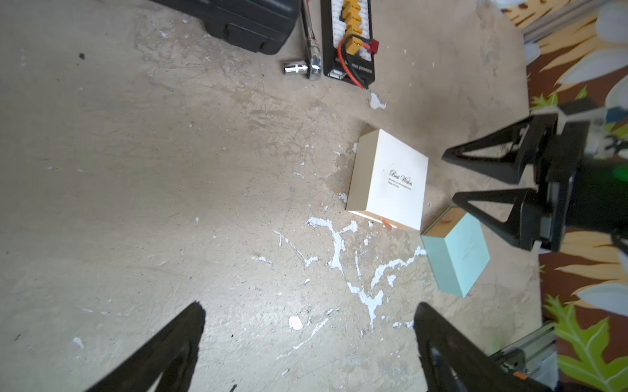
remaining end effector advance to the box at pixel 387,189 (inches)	6.3
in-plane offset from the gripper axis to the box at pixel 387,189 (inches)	3.4 to the right and 0.8 down
